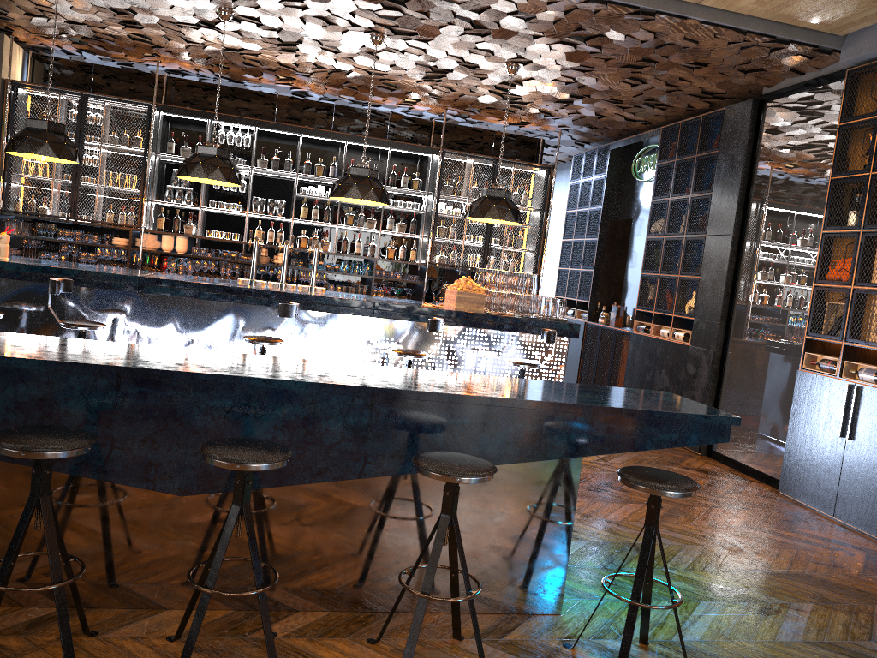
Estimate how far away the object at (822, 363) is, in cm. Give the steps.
Edges: (803, 360), (837, 366)
True size ~ 28.2 cm
Size in pixels = sqrt((837 - 803)**2 + (366 - 360)**2) = 35 px
Focal length ~ 760 px
Distance from the camera = focal length * true size / size in pixels = 760 * 28.2 / 35 = 612.3 cm
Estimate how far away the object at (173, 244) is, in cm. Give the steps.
Edges: (161, 244), (188, 244)
True size ~ 33.4 cm
Size in pixels = 188 - 161 = 27 px
Distance from the camera = focal length * true size / size in pixels = 760 * 33.4 / 27 = 940.1 cm
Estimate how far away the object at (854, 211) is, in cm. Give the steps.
Edges: (857, 192), (851, 227)
True size ~ 28.4 cm
Size in pixels = sqrt((857 - 851)**2 + (227 - 192)**2) = 36 px
Distance from the camera = focal length * true size / size in pixels = 760 * 28.4 / 36 = 599.6 cm
